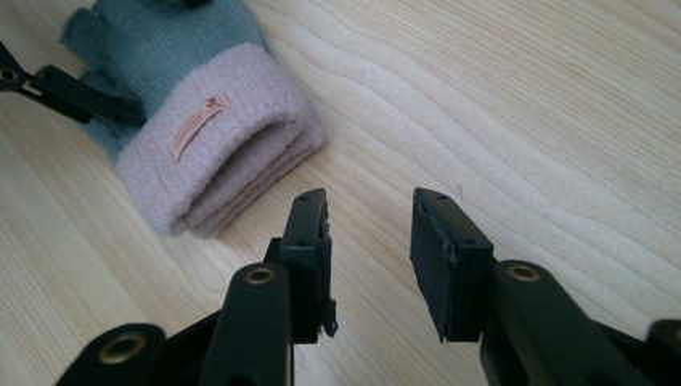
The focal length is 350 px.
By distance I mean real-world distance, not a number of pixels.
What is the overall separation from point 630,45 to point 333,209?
0.514ft

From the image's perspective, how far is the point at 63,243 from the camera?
17.7 centimetres

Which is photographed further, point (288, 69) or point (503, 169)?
point (288, 69)

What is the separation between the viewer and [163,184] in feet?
0.463

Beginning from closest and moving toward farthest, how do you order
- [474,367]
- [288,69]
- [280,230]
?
[474,367], [280,230], [288,69]

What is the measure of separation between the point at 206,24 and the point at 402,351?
0.184 m

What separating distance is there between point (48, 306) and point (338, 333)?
0.144m

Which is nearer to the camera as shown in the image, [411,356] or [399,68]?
[411,356]

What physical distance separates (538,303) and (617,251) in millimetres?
111

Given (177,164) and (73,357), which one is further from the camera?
(73,357)

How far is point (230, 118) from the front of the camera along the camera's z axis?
0.137 meters

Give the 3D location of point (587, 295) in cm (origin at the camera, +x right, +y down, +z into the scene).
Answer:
(9.8, 4.1, 13.8)

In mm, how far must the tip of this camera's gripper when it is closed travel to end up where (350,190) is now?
50

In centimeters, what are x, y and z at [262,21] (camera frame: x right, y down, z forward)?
(-4.3, -9.5, 19.4)

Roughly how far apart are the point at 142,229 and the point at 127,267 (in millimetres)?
19

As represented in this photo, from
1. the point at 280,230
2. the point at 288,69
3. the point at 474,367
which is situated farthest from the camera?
the point at 288,69

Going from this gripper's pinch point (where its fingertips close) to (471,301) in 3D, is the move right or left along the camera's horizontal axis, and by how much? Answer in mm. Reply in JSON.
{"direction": "right", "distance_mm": 18}

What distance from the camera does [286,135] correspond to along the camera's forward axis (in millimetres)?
148

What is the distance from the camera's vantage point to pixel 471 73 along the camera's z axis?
0.553 ft

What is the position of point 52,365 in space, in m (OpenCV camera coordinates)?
(-0.134, 0.081, 0.162)

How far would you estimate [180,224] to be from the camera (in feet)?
0.470

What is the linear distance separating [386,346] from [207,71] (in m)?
0.138

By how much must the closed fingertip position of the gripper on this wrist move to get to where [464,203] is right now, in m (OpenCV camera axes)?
(0.046, -0.002, 0.041)

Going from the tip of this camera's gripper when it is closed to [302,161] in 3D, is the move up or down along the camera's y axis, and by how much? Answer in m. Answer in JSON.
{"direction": "up", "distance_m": 0.022}

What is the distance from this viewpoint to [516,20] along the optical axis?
172 mm

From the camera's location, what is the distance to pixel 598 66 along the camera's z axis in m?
0.160

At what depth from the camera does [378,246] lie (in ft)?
0.505
